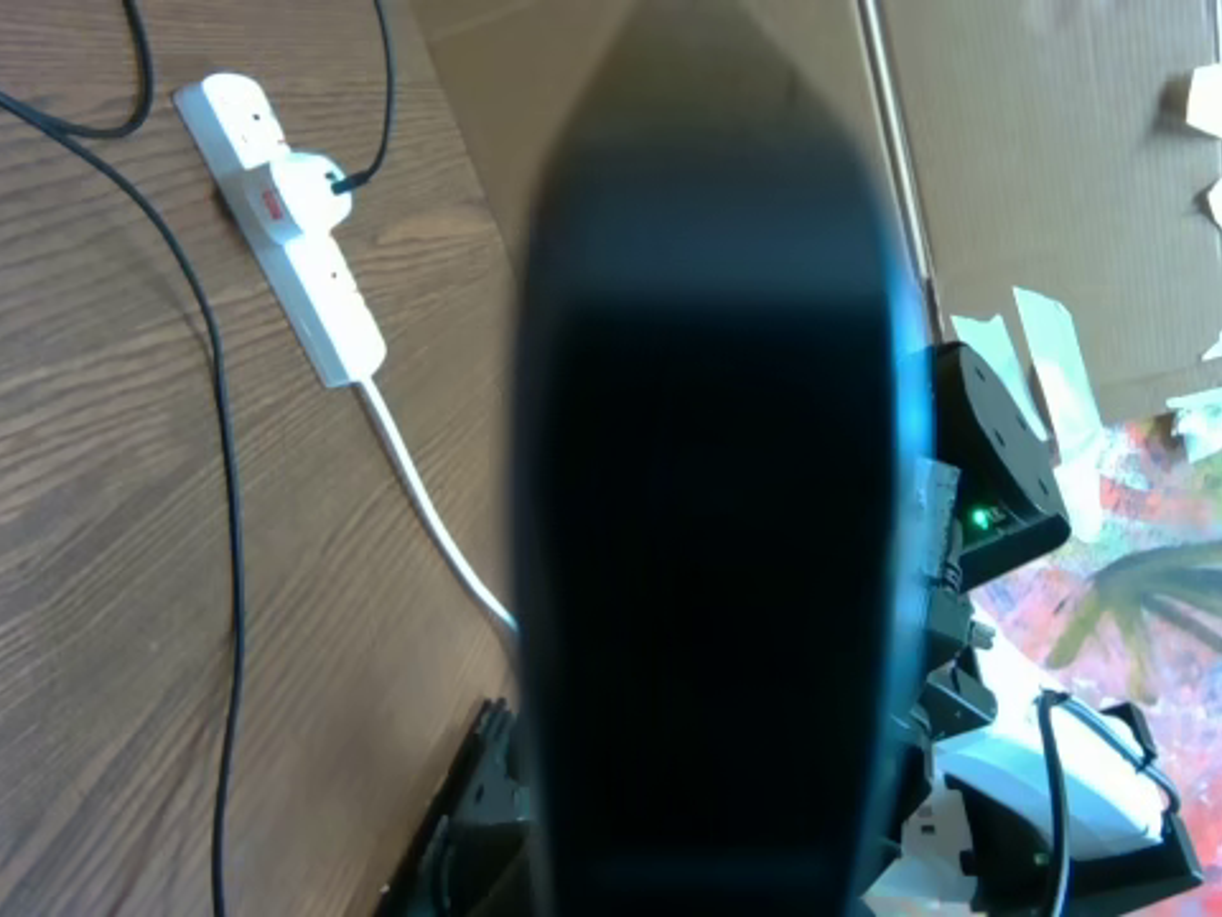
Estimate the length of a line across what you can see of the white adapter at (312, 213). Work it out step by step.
True size ≈ 6.8 cm
Opposite edges: (252, 246), (347, 195)
Apparent size = √((347 − 252)² + (246 − 195)²) = 108 px
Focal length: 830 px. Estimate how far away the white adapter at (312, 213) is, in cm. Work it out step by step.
Distance from the camera = focal length × true size ÷ apparent size = 830 × 6.8 ÷ 108 = 52.3 cm
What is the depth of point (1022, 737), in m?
0.346
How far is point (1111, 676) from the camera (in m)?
1.119
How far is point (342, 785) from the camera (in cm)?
51.3
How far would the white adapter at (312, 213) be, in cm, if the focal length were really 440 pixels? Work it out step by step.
Distance from the camera = focal length × true size ÷ apparent size = 440 × 6.8 ÷ 108 = 27.7 cm
